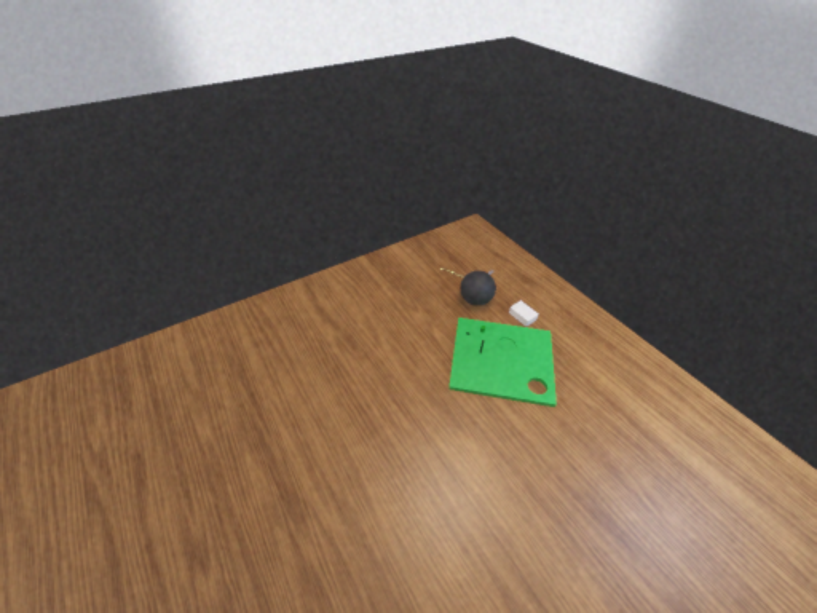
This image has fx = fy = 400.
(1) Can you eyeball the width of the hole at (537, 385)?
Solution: 3.1 cm
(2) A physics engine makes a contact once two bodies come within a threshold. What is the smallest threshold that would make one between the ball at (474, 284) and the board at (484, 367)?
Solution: 3.0 cm
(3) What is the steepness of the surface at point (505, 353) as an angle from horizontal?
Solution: 5°
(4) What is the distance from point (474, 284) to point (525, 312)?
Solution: 10.9 cm
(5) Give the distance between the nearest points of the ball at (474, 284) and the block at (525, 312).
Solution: 3.6 cm
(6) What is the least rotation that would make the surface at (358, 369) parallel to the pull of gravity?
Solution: 90°
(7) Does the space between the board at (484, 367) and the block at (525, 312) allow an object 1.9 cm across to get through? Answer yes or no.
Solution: no
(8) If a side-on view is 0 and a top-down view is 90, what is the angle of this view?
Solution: 46°
